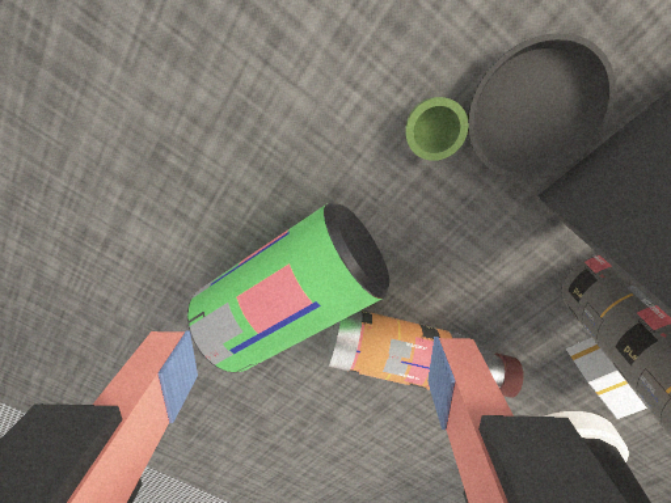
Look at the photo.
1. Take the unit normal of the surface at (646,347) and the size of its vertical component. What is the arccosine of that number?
90°
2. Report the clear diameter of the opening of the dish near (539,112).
67 millimeters
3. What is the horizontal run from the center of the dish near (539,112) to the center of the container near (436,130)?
54 millimeters
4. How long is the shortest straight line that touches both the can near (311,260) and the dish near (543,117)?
80 millimeters
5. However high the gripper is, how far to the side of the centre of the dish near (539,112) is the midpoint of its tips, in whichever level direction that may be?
132 millimeters
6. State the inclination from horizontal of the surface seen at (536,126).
0°
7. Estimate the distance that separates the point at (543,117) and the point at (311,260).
152 millimeters
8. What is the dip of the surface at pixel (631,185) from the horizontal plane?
90°
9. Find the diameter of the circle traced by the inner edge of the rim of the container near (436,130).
25 millimeters
